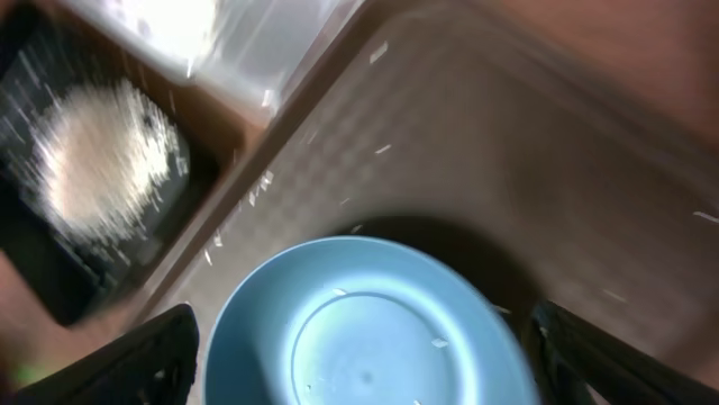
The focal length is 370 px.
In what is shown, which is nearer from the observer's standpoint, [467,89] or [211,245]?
[467,89]

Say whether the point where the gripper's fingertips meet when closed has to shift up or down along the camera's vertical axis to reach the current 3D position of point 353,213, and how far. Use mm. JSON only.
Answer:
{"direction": "up", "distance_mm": 26}

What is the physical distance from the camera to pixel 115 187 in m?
0.330

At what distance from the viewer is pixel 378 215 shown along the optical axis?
0.871 ft

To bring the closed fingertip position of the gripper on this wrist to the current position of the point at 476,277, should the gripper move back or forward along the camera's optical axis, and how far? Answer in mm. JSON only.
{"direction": "forward", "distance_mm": 150}

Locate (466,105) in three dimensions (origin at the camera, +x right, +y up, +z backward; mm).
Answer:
(77, 66, -253)

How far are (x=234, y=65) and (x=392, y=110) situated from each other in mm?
139

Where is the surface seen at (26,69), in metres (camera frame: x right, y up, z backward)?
(-0.336, 0.134, -0.369)

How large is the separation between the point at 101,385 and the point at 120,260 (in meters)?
0.313

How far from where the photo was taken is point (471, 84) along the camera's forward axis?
25.3 centimetres

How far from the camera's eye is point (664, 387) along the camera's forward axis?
0.056 metres

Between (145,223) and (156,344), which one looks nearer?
(156,344)

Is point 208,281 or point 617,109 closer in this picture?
point 617,109

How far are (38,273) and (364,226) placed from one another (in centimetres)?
29.5

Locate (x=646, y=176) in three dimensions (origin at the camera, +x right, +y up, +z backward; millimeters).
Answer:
(179, 15, -222)

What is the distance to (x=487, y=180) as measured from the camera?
0.809 ft

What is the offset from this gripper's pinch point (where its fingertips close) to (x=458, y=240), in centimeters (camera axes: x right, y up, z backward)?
(7.0, 0.8, -15.5)

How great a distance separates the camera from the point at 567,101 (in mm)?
236

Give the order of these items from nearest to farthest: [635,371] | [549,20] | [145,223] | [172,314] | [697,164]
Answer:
[635,371]
[172,314]
[697,164]
[549,20]
[145,223]

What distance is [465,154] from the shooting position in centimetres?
25.2

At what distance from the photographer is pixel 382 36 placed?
27.0cm

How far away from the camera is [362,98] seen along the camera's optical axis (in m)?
0.274

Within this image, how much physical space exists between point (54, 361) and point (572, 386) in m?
0.439

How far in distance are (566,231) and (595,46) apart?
0.122m

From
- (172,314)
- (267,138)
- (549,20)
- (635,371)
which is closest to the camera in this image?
(635,371)

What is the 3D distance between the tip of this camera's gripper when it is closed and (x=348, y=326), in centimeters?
17.7

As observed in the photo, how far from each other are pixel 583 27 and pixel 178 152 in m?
0.323
